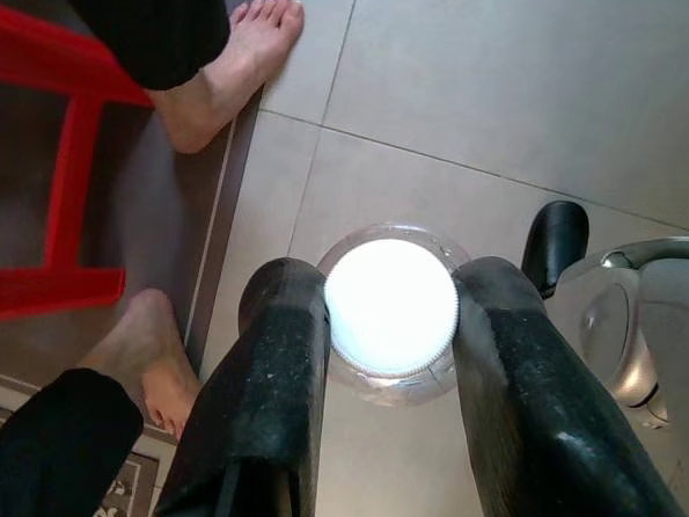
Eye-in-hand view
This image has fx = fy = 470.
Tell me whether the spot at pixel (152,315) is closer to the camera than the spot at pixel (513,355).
nope
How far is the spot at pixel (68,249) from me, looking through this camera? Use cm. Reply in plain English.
In this image, the depth of the spot at pixel (68,249) is roughly 56.8 centimeters.
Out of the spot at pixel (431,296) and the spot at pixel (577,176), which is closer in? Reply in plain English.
Of the spot at pixel (431,296) and the spot at pixel (577,176), the lower depth value goes to the spot at pixel (431,296).
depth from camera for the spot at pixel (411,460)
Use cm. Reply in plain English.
The camera depth at the spot at pixel (411,460) is 66.8 centimeters.
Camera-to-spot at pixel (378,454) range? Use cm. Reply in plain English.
The distance between the lens and the spot at pixel (378,454) is 67.4 centimeters.
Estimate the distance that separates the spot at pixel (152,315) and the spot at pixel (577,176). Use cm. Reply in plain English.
A string stretched from the spot at pixel (152,315) to the spot at pixel (577,176) would measure 57.8 centimeters.
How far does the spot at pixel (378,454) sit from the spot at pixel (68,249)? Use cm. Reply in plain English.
The distance separating the spot at pixel (68,249) and the spot at pixel (378,454) is roughly 48.8 centimeters.
